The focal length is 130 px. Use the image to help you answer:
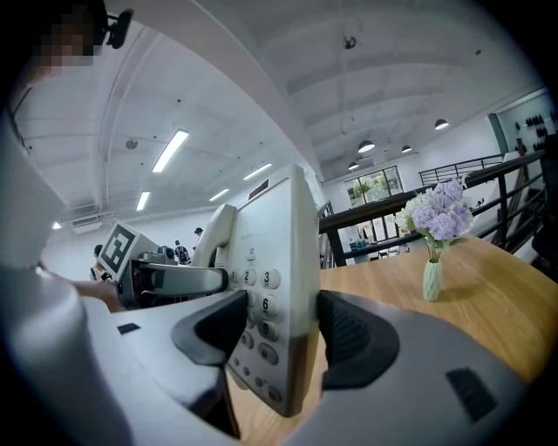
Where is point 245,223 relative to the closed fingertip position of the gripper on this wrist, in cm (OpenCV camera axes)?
(-3.0, -5.6, 2.9)

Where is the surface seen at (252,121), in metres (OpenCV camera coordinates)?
(-0.750, -2.747, 2.880)

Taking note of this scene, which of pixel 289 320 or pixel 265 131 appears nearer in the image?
pixel 289 320

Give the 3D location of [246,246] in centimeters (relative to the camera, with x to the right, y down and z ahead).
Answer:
(-3.4, 2.0, 12.6)

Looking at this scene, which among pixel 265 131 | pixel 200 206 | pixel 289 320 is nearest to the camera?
pixel 289 320

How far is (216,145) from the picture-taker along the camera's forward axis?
3.223m

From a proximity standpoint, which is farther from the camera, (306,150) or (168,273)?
(306,150)

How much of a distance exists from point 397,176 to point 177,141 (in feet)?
26.159

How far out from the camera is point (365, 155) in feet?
16.219

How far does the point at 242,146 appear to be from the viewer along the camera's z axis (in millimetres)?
3722

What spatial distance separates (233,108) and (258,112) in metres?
0.654

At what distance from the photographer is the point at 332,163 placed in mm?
5436

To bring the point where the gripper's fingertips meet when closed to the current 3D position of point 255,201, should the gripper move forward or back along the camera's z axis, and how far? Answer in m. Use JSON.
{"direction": "forward", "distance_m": 0.027}

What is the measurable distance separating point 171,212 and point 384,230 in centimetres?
972.1

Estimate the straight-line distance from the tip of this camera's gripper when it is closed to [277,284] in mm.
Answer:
12

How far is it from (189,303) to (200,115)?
3617mm

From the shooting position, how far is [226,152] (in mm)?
3665

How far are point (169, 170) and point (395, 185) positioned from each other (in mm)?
8999

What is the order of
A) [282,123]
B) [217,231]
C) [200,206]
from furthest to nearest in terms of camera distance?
1. [200,206]
2. [282,123]
3. [217,231]

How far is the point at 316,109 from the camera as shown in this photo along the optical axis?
9.418ft

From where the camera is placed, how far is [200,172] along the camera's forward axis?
401.3 cm

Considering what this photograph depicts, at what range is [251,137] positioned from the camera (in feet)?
11.301

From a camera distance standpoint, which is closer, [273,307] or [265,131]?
[273,307]

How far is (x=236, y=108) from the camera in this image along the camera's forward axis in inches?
91.74

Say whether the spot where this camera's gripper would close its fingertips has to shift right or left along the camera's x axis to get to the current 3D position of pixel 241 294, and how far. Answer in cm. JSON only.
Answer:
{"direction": "left", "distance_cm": 2.5}

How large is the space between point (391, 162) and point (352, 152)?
2.183 m

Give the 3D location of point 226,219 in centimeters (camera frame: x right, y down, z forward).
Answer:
(-6.4, -0.7, 14.8)
